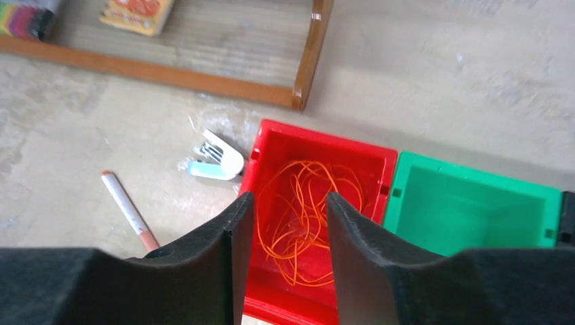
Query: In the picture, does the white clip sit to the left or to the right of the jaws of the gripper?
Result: Left
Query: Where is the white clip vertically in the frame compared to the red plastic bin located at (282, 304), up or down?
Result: Up
